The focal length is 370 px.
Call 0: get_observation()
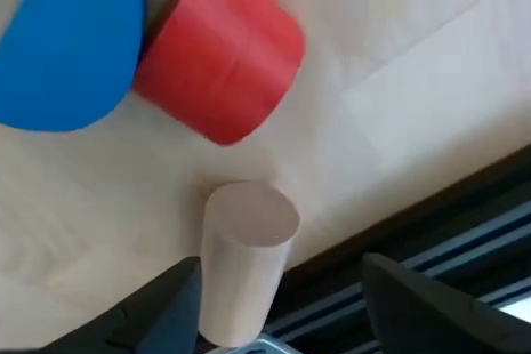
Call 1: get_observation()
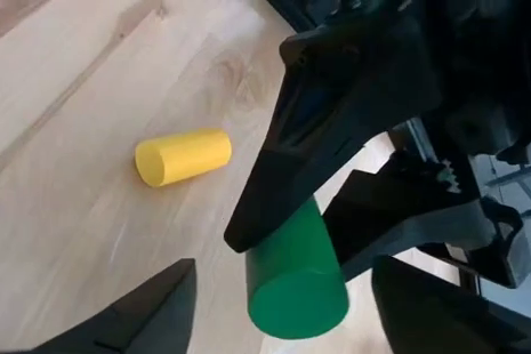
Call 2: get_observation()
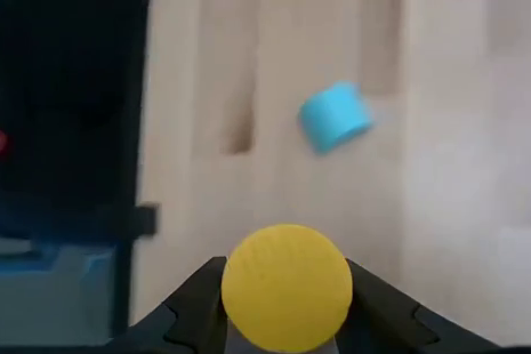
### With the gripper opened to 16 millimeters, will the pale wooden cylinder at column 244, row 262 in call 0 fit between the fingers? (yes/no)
No.

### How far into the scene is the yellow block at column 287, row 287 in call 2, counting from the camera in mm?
82 millimeters.

